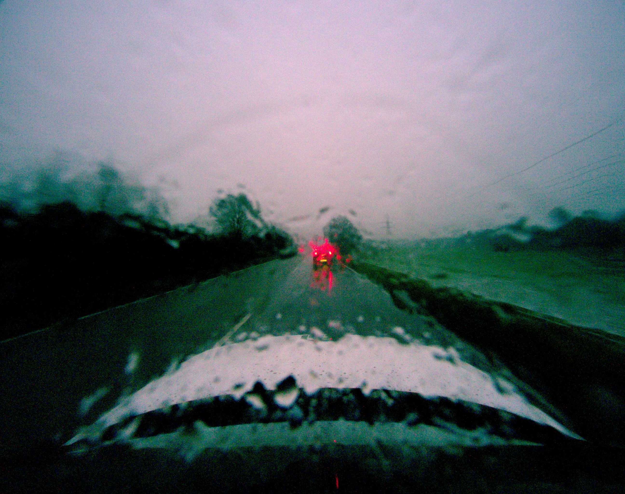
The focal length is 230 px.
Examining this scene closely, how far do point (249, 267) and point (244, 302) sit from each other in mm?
12273

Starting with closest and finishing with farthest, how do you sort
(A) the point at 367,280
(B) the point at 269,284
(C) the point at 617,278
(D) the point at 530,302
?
1. (B) the point at 269,284
2. (A) the point at 367,280
3. (D) the point at 530,302
4. (C) the point at 617,278

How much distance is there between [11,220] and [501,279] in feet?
127

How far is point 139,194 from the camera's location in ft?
49.4

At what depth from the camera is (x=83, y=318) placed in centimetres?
542

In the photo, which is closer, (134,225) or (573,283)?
(134,225)

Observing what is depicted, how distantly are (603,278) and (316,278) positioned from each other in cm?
3397

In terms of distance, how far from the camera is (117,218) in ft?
47.2

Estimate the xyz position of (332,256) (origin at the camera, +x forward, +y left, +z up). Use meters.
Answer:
(18.31, -1.25, -0.81)

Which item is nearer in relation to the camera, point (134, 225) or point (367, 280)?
point (367, 280)

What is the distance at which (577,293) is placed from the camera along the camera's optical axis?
1958 cm

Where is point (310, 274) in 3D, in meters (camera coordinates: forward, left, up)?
(18.28, 0.50, -2.20)

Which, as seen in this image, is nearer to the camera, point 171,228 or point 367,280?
point 367,280

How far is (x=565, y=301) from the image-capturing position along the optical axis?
17.2 m

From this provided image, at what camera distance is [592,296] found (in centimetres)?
1847

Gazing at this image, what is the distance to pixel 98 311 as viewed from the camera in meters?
5.92

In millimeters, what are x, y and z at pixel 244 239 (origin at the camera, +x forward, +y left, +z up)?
(34686, 10747, 856)

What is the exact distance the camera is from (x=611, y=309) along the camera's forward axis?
1504 cm

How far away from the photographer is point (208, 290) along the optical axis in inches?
342

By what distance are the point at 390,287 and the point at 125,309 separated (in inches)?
314

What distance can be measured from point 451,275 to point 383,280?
2804cm

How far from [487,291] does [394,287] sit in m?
18.8

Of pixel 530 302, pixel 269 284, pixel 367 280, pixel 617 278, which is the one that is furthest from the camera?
pixel 617 278
